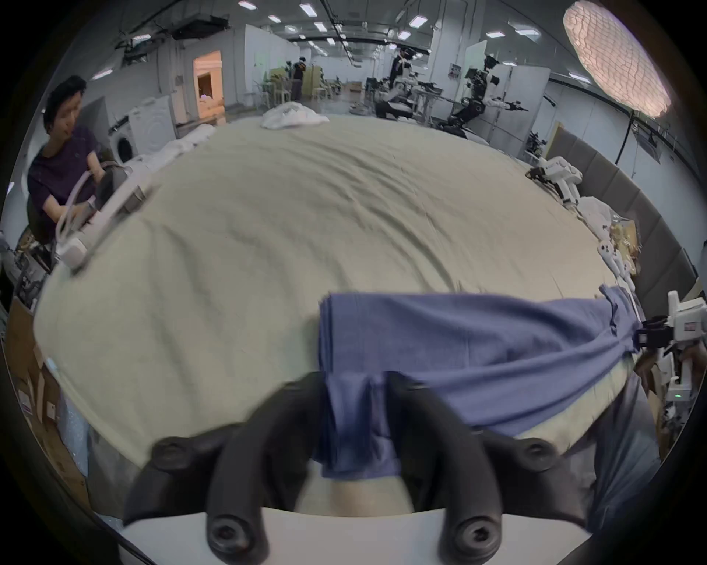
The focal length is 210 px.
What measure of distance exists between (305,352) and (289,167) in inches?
12.54

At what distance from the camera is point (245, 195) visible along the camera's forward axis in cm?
25.9

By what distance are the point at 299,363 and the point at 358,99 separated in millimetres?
6440

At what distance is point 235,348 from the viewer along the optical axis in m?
0.139

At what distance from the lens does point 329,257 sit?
20.1 cm

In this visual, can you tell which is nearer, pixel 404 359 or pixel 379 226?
pixel 404 359

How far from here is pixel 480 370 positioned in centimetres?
13.9

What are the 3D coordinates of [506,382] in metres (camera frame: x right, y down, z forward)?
(0.134, 0.087, 0.137)

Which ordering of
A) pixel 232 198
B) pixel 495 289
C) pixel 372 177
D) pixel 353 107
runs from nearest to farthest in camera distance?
1. pixel 495 289
2. pixel 232 198
3. pixel 372 177
4. pixel 353 107

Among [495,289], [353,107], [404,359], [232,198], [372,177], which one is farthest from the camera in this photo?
[353,107]

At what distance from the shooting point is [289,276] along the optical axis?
0.183 metres

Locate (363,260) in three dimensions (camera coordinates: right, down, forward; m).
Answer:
(0.009, -0.021, 0.201)

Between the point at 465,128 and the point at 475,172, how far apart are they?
268.9 centimetres

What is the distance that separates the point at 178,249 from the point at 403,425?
0.277 metres

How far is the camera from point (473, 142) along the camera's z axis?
0.794 meters

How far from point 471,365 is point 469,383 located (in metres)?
0.015

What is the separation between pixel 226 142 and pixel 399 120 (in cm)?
320.7

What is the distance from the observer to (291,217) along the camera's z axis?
233 mm

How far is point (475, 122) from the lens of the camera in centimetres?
266.9

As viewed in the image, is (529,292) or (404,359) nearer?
(404,359)

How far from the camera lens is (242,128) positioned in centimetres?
55.6

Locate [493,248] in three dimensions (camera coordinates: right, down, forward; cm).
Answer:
(19.2, -4.7, 24.3)

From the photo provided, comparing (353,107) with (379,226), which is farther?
(353,107)
